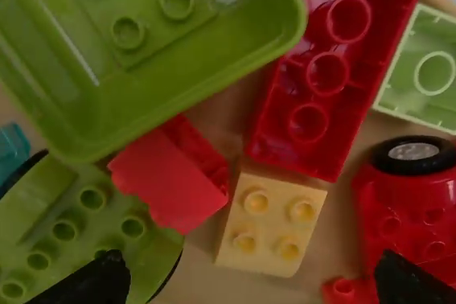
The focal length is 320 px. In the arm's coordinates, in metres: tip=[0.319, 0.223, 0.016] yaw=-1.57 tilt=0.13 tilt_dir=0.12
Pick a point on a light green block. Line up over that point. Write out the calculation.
Light green block: at (434, 71)
Spot straight below the gripper: (250, 226)
Gap right in the picture ≈ 0.059 m
Gap up in the picture ≈ 0.056 m
Picture right, in the arm's axes = (cos(yaw), sin(yaw)) = (cos(-1.57), sin(-1.57)) = (0.001, -1.000)
Picture up, in the arm's axes = (-sin(yaw), cos(yaw)) = (1.000, 0.001)
Move = gap right × picture right + gap up × picture up = 0.059 × (0.001, -1.000) + 0.056 × (1.000, 0.001) = (0.056, -0.059) m
New position = tip + move = (0.319, 0.223) + (0.056, -0.059) = (0.375, 0.164) m
Distance to move = √(0.056² + (-0.059)²) = 0.081 m
Lined up before the move (within 0.02 m)? 0.081 ≥ 0.02, so no
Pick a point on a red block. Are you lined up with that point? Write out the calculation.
Red block: at (322, 80)
Spot straight below the gripper: (250, 226)
Gap right in the picture ≈ 0.022 m
Gap up in the picture ≈ 0.053 m
Picture right, in the arm's axes = (cos(yaw), sin(yaw)) = (cos(-1.57), sin(-1.57)) = (0.001, -1.000)
Picture up, in the arm's axes = (-sin(yaw), cos(yaw)) = (1.000, 0.001)
Move = gap right × picture right + gap up × picture up = 0.022 × (0.001, -1.000) + 0.053 × (1.000, 0.001) = (0.053, -0.022) m
New position = tip + move = (0.319, 0.223) + (0.053, -0.022) = (0.372, 0.201) m
Distance to move = √(0.053² + (-0.022)²) = 0.057 m
Lined up (within 0.02 m)? 0.057 ≥ 0.02, so no
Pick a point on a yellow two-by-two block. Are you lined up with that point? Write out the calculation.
Yellow two-by-two block: at (270, 225)
Spot straight below the gripper: (250, 226)
Gap right in the picture ≈ 0.007 m
Gap up in the picture ≈ 0.000 m
Picture right, in the arm's axes = (cos(yaw), sin(yaw)) = (cos(-1.57), sin(-1.57)) = (0.001, -1.000)
Picture up, in the arm's axes = (-sin(yaw), cos(yaw)) = (1.000, 0.001)
Move = gap right × picture right + gap up × picture up = 0.007 × (0.001, -1.000) + 0.000 × (1.000, 0.001) = (0.000, -0.007) m
New position = tip + move = (0.319, 0.223) + (0.000, -0.007) = (0.319, 0.216) m
Distance to move = √(0.000² + (-0.007)²) = 0.007 m
Lined up (within 0.02 m)? 0.007 < 0.02, so yes
